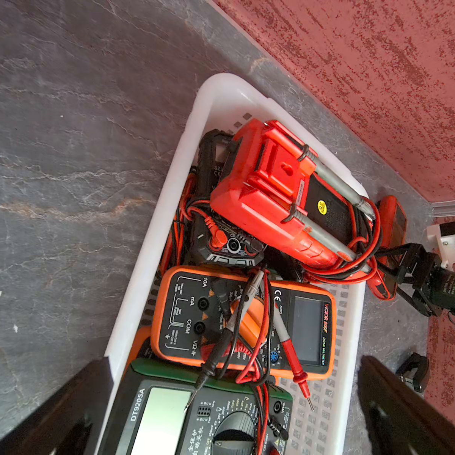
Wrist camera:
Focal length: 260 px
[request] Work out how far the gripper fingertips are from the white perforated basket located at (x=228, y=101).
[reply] 19.8 centimetres
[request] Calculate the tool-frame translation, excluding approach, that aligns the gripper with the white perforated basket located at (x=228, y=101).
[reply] 0.3 centimetres left and 7.7 centimetres up
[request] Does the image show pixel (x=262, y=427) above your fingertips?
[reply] No
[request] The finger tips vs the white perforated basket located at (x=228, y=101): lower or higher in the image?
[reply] Lower
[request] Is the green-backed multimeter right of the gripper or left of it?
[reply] Left
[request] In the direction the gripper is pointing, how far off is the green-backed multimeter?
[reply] 4.3 centimetres
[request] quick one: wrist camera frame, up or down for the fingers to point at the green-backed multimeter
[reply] Down
